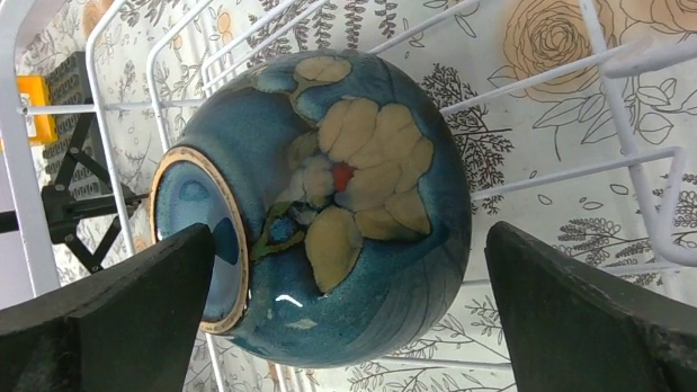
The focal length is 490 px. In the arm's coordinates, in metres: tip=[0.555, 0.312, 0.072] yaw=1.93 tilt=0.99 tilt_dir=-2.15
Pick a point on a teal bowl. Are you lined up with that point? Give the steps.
Teal bowl: pixel (313, 166)
Where the gripper would land if it went straight down: (349, 234)
Error right in the picture: about 0.003 m
Error up in the picture: about 0.023 m
Picture right, in the arm's axes = (cos(yaw), sin(yaw)) = (cos(1.93), sin(1.93)) = (-0.352, 0.936)
Picture up, in the arm's axes = (-sin(yaw), cos(yaw)) = (-0.936, -0.352)
Move = error right * picture right + error up * picture up = 0.003 * (-0.352, 0.936) + 0.023 * (-0.936, -0.352) = (-0.023, -0.005) m
Goal = tip + move = (0.555, 0.312) + (-0.023, -0.005) = (0.532, 0.307) m
Distance to move = sqrt((-0.023)^2 + (-0.005)^2) = 0.024 m
Lined up (within 0.02 m)? 0.024 >= 0.02, so no
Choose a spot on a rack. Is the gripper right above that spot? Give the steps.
Rack: pixel (624, 61)
Where the gripper would land if it went straight down: (349, 234)
Error right in the picture: about 0.058 m
Error up in the picture: about 0.053 m
Picture right, in the arm's axes = (cos(yaw), sin(yaw)) = (cos(1.93), sin(1.93)) = (-0.352, 0.936)
Picture up, in the arm's axes = (-sin(yaw), cos(yaw)) = (-0.936, -0.352)
Move = error right * picture right + error up * picture up = 0.058 * (-0.352, 0.936) + 0.053 * (-0.936, -0.352) = (-0.070, 0.036) m
Goal = tip + move = (0.555, 0.312) + (-0.070, 0.036) = (0.485, 0.348) m
Distance to move = sqrt((-0.070)^2 + 0.036^2) = 0.079 m
Lined up (within 0.02 m)? 0.079 >= 0.02, so no
